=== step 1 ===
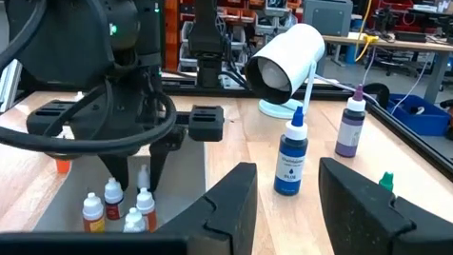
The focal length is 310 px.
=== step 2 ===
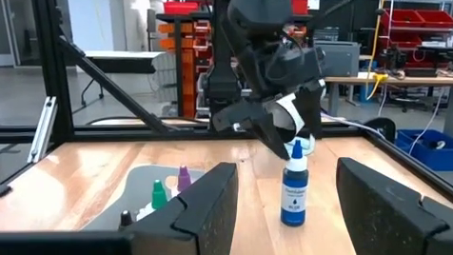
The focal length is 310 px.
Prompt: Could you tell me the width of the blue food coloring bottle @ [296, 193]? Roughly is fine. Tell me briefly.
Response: About 3 centimeters across.

